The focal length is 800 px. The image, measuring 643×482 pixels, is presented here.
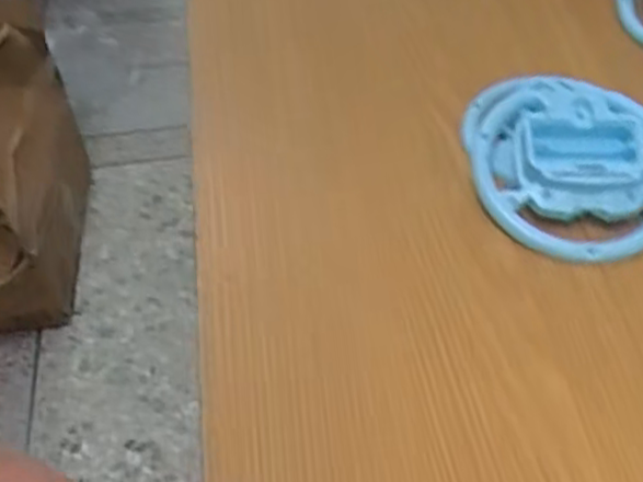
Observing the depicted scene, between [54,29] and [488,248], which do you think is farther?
[54,29]

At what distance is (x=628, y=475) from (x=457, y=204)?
15.0 centimetres

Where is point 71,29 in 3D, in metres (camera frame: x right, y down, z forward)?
(-0.634, -0.539, 2.072)

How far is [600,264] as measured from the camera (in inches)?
14.93

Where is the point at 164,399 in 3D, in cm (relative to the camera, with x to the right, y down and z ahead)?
(-23.9, 24.2, 123.7)

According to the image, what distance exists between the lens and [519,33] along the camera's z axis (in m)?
0.513

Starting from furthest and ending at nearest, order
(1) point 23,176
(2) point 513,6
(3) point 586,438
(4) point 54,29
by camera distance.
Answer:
(4) point 54,29
(1) point 23,176
(2) point 513,6
(3) point 586,438

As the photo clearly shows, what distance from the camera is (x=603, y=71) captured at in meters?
0.605

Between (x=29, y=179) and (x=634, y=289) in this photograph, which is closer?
(x=634, y=289)

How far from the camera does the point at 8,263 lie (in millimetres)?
1221

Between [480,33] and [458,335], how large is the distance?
0.702 ft

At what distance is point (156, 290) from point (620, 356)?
1.198 metres

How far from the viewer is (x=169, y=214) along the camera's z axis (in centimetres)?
157.4

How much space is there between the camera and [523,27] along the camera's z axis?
512 mm

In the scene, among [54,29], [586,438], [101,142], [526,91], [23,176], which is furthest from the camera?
[54,29]

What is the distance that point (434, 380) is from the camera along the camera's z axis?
335 millimetres

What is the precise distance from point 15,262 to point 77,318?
0.185 meters

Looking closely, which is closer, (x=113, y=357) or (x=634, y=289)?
(x=634, y=289)

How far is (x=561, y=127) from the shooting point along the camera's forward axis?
396 mm

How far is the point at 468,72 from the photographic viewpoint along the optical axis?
49.3 centimetres

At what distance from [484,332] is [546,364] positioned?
29 millimetres

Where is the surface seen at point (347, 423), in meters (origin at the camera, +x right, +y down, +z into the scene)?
(0.011, 0.077, 0.340)

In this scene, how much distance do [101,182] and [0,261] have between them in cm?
52.8
